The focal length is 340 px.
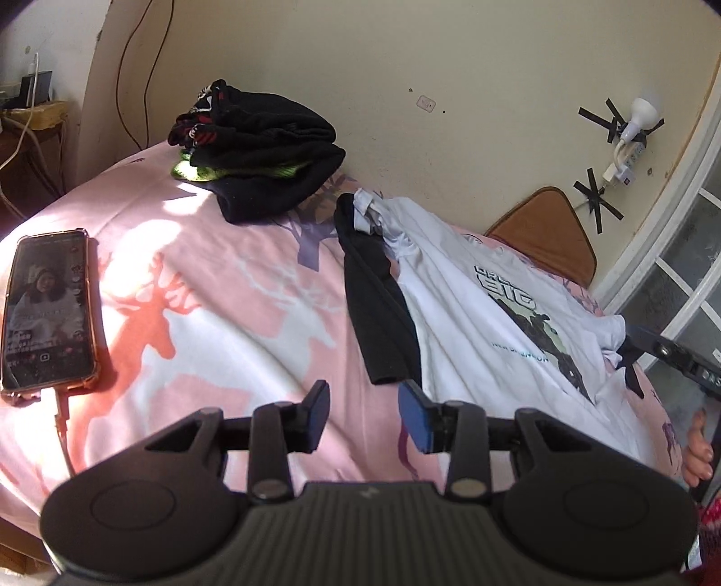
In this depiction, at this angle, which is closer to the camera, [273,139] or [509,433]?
[509,433]

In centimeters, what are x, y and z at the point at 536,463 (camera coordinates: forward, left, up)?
(6.2, -3.8, -3.5)

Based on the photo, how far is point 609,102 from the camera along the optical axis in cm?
52.9

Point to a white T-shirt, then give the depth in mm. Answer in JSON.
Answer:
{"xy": [487, 315], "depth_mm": 397}

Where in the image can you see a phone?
(47, 311)

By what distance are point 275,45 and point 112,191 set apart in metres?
0.395

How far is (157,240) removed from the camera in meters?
0.263

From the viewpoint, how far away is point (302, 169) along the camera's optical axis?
40.2 centimetres

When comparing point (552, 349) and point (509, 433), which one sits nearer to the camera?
point (509, 433)

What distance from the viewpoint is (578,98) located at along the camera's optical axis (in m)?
0.532

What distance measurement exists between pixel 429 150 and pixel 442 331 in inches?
17.32

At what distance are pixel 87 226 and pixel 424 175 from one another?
0.602 meters

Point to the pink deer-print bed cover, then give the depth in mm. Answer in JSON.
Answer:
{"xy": [216, 315], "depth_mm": 231}

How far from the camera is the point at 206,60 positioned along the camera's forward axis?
439 mm

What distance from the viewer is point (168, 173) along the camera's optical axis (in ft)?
1.173

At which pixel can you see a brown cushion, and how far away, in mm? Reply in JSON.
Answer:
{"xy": [545, 230], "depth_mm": 732}

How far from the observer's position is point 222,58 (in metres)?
0.444

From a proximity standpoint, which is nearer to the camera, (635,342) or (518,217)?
(635,342)

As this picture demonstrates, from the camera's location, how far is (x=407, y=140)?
599 millimetres

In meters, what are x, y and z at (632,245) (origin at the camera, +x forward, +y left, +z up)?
(0.784, -0.817, 0.191)

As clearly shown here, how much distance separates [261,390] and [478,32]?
69.3 cm
